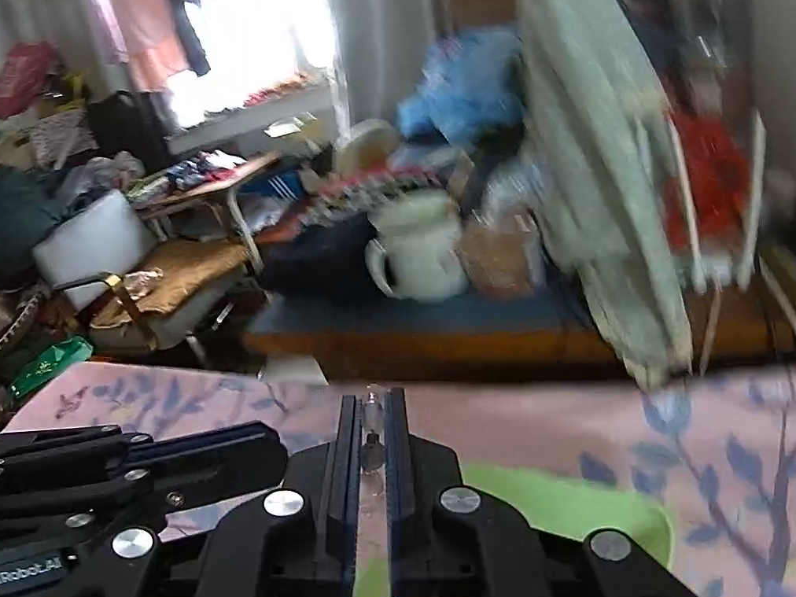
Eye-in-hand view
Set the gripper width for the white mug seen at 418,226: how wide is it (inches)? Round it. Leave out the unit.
4
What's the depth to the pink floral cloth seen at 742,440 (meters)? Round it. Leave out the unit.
0.28
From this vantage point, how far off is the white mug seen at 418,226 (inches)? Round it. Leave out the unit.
18
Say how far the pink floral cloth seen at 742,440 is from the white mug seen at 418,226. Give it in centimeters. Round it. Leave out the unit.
36
